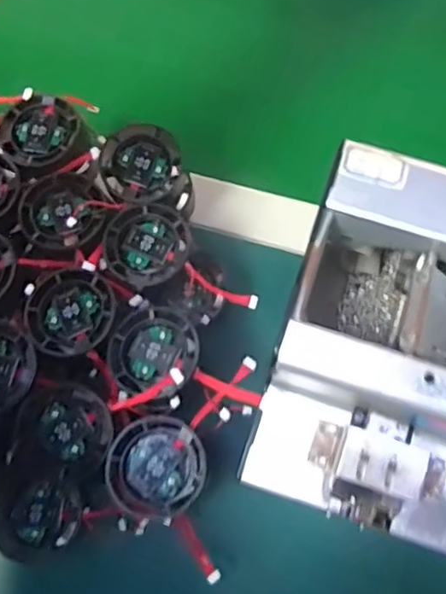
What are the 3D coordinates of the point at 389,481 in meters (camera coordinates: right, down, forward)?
(0.083, 0.092, 0.301)

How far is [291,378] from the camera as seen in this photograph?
33.4 cm

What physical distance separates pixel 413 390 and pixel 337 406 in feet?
0.22

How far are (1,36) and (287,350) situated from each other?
480mm

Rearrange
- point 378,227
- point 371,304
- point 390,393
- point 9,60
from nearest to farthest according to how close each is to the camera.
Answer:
point 390,393
point 378,227
point 371,304
point 9,60

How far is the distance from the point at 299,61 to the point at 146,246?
0.46 m

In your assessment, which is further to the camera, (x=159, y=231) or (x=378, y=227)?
(x=159, y=231)

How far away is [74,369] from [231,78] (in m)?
0.47

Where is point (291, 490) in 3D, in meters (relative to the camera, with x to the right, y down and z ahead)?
(0.038, 0.104, 0.330)

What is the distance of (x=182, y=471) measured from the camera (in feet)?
1.11

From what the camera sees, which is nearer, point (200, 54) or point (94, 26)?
point (94, 26)

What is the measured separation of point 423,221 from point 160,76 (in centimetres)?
49.2

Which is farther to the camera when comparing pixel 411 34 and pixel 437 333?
pixel 411 34

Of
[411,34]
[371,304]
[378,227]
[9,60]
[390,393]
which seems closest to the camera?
[390,393]

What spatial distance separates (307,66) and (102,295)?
0.49 m

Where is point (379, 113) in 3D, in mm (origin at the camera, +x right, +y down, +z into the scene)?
(191, -224, 708)

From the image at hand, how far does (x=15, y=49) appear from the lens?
600 mm

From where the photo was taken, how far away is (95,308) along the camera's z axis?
35.9 cm

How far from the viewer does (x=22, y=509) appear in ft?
1.21

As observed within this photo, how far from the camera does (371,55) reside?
0.69 meters

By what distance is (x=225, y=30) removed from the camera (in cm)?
69.1

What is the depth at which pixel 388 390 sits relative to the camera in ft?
0.90

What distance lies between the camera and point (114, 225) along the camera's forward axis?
37.2cm
